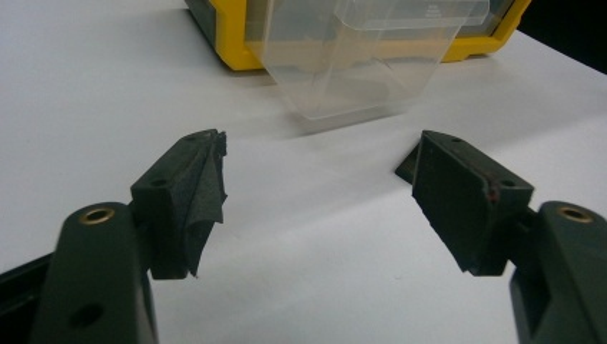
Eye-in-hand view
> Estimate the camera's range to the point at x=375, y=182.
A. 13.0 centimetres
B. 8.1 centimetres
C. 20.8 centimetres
C. 20.8 centimetres
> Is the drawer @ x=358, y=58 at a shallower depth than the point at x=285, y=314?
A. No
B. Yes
A. No
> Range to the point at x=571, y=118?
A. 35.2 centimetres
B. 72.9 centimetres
A. 35.2 centimetres
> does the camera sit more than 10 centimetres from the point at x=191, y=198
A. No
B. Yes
A. No
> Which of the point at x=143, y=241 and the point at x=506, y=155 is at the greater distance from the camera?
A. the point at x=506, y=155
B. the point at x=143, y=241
A. the point at x=506, y=155
